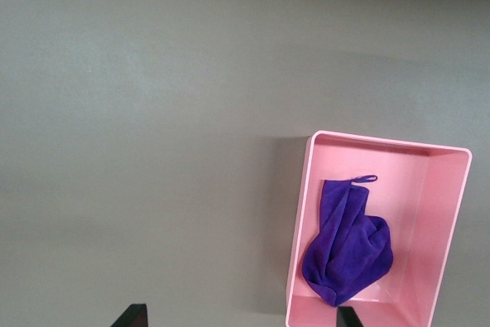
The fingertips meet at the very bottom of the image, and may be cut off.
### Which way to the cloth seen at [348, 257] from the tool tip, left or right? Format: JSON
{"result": "right"}

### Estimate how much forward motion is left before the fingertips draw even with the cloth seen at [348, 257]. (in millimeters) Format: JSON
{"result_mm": 402}

